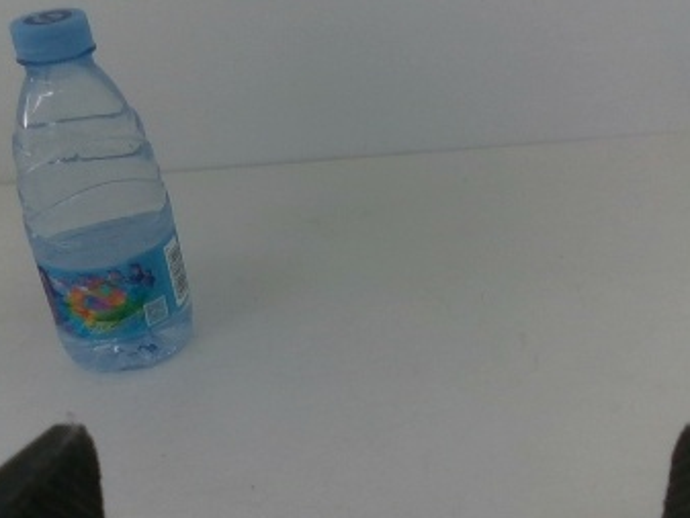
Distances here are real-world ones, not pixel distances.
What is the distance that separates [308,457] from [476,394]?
0.081 meters

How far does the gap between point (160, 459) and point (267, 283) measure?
0.143 meters

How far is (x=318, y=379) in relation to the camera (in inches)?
16.94

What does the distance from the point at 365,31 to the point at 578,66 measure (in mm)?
144

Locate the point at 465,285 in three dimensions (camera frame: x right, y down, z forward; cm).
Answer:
(6.4, 1.4, 49.3)

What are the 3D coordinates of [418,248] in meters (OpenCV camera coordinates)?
(0.042, -0.006, 0.530)

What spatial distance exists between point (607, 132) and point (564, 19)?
0.089 metres

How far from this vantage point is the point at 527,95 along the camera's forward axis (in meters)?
0.631

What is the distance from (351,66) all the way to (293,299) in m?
0.203

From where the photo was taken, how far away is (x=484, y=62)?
62.0cm

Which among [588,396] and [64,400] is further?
[64,400]

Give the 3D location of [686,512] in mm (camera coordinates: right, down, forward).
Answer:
(41, 30, 112)

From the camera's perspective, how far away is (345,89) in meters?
0.632

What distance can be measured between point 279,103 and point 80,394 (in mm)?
277

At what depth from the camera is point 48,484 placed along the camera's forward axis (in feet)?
0.323

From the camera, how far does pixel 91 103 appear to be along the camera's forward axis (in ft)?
1.296

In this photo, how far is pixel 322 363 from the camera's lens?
1.447 ft

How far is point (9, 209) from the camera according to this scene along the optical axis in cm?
62.5

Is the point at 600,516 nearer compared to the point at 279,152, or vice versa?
the point at 600,516

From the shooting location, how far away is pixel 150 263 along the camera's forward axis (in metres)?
0.429

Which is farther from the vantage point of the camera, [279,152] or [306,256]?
[279,152]

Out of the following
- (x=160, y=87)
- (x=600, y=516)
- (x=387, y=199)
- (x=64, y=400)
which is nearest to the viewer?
(x=600, y=516)

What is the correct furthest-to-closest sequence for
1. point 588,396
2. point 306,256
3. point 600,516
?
point 306,256
point 588,396
point 600,516
